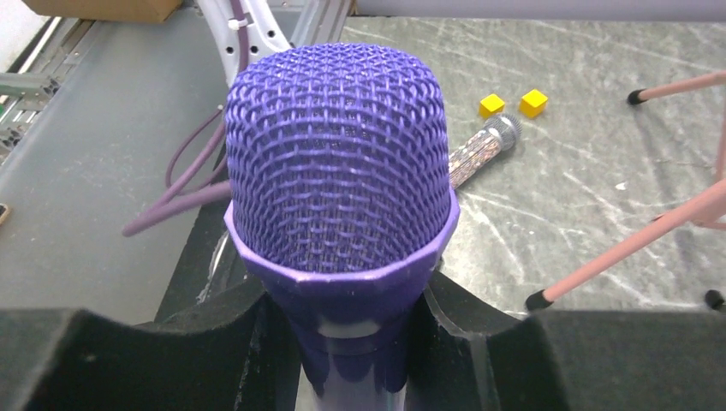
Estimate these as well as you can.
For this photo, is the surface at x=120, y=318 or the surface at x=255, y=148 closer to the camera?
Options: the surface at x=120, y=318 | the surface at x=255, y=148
the surface at x=255, y=148
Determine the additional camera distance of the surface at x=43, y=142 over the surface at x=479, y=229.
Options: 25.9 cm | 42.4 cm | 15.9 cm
15.9 cm
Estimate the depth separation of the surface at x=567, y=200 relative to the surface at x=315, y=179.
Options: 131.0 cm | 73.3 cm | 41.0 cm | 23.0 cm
41.0 cm
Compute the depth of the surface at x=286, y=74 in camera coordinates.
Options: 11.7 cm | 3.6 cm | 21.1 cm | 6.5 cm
6.5 cm
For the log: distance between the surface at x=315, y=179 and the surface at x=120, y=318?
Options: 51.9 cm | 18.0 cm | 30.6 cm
51.9 cm
